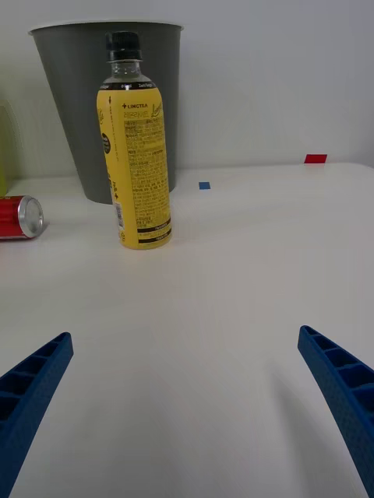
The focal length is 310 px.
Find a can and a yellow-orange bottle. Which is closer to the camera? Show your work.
Can: at (19, 216), depth ≈ 35.4 cm
Yellow-orange bottle: at (130, 113), depth ≈ 27.2 cm
Depths: 27.2 < 35.4
Closer to the camera: yellow-orange bottle
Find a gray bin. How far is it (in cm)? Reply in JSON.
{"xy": [74, 64], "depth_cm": 36.4}
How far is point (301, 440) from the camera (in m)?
0.165
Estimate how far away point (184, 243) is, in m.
0.357
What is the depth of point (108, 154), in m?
0.298
